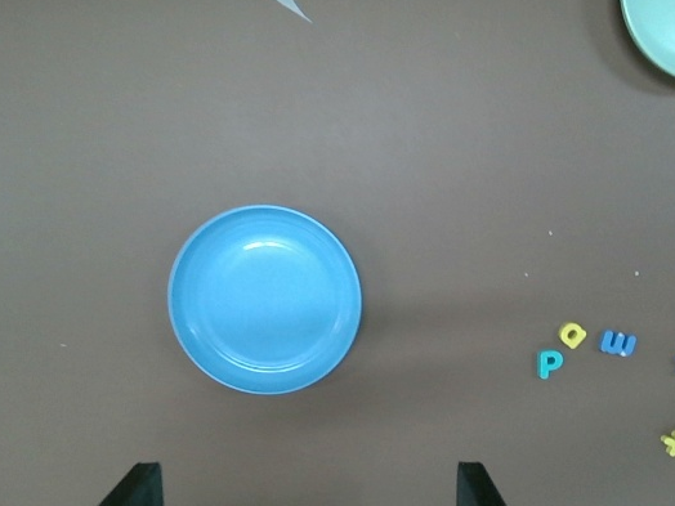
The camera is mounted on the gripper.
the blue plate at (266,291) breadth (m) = 0.197
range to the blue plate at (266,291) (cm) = 53.0
